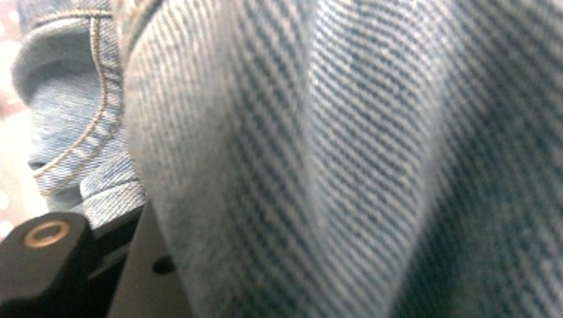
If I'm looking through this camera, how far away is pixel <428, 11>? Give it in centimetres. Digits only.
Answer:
4.5
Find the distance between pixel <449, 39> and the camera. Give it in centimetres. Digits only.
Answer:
4.6
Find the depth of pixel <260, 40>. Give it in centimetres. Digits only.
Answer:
4.4
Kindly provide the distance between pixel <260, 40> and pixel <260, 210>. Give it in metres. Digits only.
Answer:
0.023
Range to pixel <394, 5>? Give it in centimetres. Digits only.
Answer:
4.5
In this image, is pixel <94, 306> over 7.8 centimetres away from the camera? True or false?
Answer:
false
